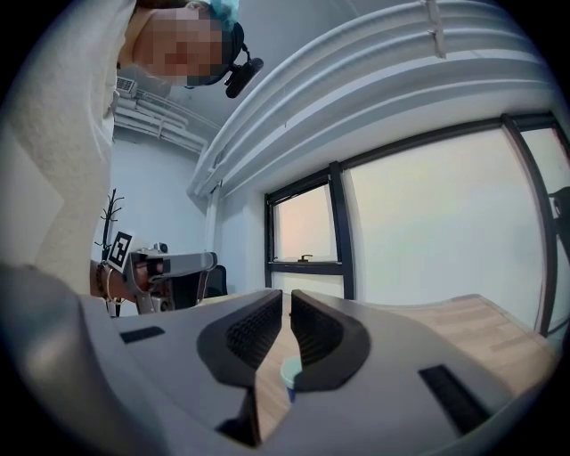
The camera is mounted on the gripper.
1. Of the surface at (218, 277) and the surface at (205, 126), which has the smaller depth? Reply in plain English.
Of the surface at (218, 277) and the surface at (205, 126), the lower depth value goes to the surface at (218, 277).
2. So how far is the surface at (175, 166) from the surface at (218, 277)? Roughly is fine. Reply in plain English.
The distance from the surface at (175, 166) to the surface at (218, 277) is 2.0 m.
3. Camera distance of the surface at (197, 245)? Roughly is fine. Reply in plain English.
The camera is separated from the surface at (197, 245) by 1.9 m.
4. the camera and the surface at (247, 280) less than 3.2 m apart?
Yes.
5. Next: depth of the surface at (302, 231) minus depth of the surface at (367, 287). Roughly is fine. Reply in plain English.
The distance from the camera to the surface at (302, 231) exceeds that to the surface at (367, 287) by 0.5 m.
